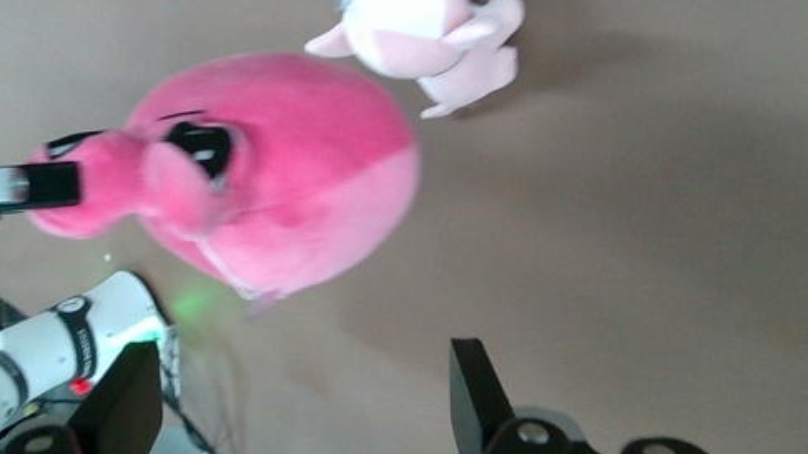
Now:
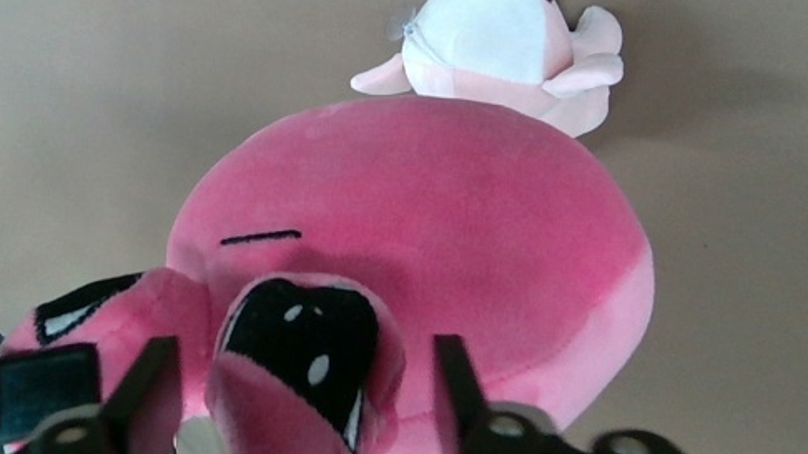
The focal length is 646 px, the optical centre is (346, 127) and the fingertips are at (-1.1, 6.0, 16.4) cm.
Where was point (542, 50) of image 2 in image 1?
[442, 13]
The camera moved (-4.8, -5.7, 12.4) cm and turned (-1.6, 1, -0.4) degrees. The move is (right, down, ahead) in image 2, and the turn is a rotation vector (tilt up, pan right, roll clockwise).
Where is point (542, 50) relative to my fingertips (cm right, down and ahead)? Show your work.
Match in image 1: (442, 13)
Lens distortion: small
Corrected for the turn = (442, 13) rotated by (1.6, -1, 0.4) degrees = (432, -5)
Disparity in x = 432 − 542 = -110 px
Pixels from centre = 432 − 346 = 86 px
Depth = (focal length × move right − pixels from centre × move ahead) ÷ disparity = (646 × (-4.8) − 86 × 12.4) ÷ (-110) = (-3100.8 − 1066.4) ÷ (-110) = -4167.2 ÷ (-110) = 37.9 cm
Right of the camera = (x − centre x) × depth ÷ focal length = (542 − 346) × 37.9 ÷ 646 = 11.5 cm
Down from the camera = (y − centre y) × depth ÷ focal length = (50 − 127) × 37.9 ÷ 646 = -4.5 cm
From the fingertips = (right, down, depth) − fingertips = (11.5, -4.5, 37.9) − (-1.1, 6.0, 16.4) = (12.6, -10.5, 21.5) cm
Between the fingers? no
